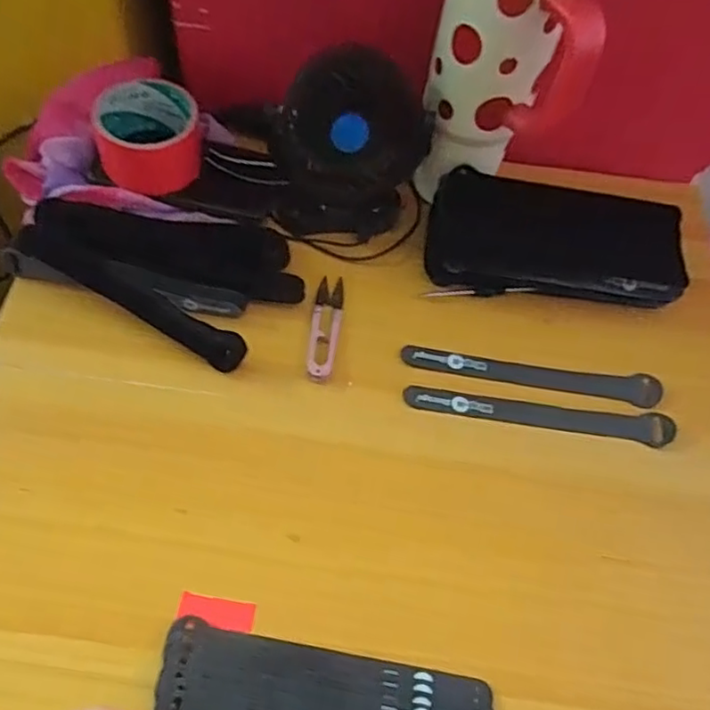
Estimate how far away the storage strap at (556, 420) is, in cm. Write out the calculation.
Edges: (404, 402), (677, 432)
Real size ~ 20.5 cm
Apparent size = sqrt((677 - 404)**2 + (432 - 402)**2) = 275 px
Focal length ~ 610 px
Distance from the camera = focal length * real size / apparent size = 610 * 20.5 / 275 = 45.5 cm
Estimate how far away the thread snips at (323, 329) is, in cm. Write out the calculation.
Edges: (331, 281), (316, 382)
Real size ~ 8.1 cm
Apparent size = sqrt((331 - 316)**2 + (382 - 281)**2) = 102 px
Distance from the camera = focal length * real size / apparent size = 610 * 8.1 / 102 = 48.4 cm
